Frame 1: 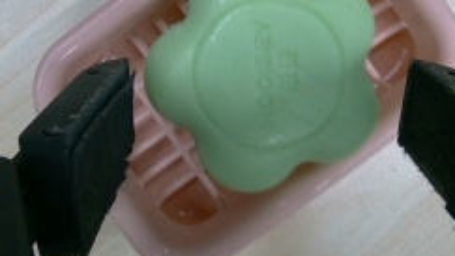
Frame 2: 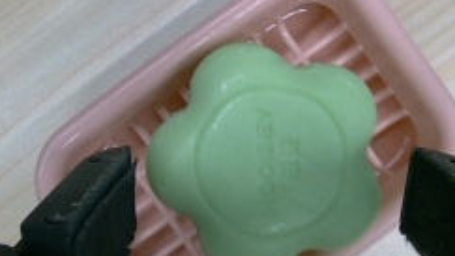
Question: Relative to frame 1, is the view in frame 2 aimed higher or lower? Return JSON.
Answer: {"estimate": "higher"}

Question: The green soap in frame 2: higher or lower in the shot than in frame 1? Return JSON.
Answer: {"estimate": "lower"}

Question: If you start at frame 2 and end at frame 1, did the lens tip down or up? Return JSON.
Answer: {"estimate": "down"}

